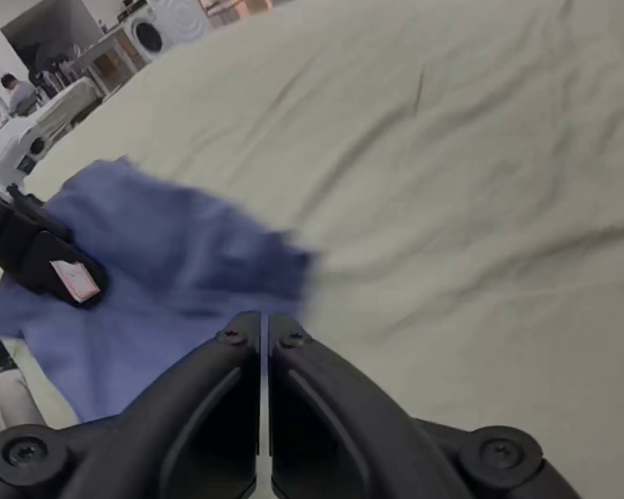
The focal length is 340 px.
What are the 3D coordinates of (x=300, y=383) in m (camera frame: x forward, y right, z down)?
(0.079, -0.002, 0.032)

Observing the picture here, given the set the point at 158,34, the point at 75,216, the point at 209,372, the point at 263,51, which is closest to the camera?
the point at 209,372

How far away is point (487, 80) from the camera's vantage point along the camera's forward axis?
28.7cm

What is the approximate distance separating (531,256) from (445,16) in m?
0.433

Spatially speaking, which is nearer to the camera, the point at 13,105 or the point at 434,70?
the point at 434,70

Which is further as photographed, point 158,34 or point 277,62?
point 158,34

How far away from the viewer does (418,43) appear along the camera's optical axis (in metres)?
0.386

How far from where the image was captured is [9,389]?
23.6 centimetres

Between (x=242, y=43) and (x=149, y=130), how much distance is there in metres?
0.374

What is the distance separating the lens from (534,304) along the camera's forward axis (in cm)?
16.6

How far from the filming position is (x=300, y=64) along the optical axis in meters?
0.483

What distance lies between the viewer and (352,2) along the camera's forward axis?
0.631 m

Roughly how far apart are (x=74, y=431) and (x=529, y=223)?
0.791 feet

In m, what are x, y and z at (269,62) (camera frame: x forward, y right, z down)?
(0.551, -0.072, -0.343)

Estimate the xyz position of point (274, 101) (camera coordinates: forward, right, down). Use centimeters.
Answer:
(43.1, -4.9, -20.3)

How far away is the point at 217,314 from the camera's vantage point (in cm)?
20.4

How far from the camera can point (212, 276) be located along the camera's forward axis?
20.3 cm

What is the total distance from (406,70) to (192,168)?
11.49 inches

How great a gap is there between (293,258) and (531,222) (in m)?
0.160

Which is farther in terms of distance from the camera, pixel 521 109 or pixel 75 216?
pixel 521 109

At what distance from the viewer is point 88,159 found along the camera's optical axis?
63.0 centimetres

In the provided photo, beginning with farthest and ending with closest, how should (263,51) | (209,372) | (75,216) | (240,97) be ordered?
1. (263,51)
2. (240,97)
3. (75,216)
4. (209,372)

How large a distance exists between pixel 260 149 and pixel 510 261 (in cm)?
27.9
